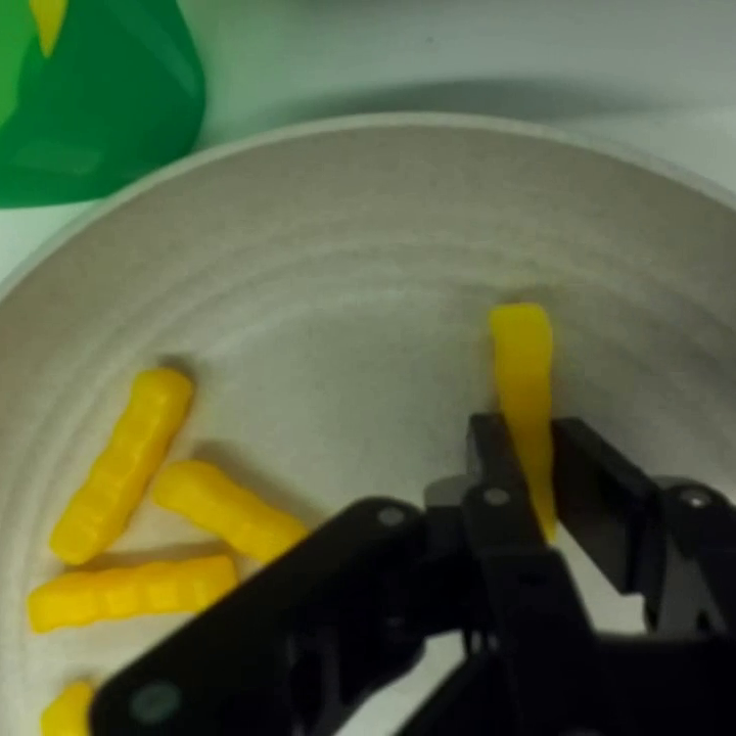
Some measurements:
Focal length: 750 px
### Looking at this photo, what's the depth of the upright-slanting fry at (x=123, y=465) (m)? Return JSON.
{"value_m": 0.179}

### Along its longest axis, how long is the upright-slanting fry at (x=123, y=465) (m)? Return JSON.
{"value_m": 0.054}

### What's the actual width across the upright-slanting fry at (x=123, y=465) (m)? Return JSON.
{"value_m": 0.013}

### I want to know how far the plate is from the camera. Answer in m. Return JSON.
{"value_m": 0.164}

